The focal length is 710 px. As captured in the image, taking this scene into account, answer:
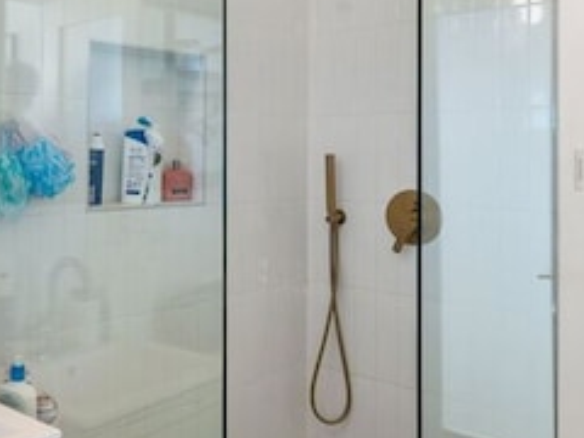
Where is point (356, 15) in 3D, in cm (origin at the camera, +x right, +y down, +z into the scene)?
(19, -67, 242)

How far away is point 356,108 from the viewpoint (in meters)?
2.46

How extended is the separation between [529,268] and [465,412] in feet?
1.52

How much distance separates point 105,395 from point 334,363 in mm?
1169

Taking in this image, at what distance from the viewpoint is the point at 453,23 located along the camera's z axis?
190 cm

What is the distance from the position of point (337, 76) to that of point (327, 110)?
0.39ft

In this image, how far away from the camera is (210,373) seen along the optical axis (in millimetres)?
1487

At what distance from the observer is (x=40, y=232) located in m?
1.52

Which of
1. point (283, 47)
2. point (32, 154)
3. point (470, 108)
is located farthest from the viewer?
point (283, 47)

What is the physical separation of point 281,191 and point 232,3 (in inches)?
25.1

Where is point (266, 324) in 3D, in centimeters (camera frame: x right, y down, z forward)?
(-10, 35, 242)

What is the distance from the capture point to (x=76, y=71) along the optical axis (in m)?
1.46

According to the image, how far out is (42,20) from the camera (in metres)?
1.46

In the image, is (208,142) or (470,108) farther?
(470,108)

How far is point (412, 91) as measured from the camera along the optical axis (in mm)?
2368

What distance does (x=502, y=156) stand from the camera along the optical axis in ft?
6.70

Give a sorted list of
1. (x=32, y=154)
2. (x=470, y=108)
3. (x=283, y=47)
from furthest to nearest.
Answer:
(x=283, y=47)
(x=470, y=108)
(x=32, y=154)

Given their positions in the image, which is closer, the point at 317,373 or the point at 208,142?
the point at 208,142

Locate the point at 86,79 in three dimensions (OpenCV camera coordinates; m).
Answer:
(-0.44, -0.30, 1.46)

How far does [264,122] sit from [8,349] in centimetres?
116

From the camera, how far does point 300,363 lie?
2.59m

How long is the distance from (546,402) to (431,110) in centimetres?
95
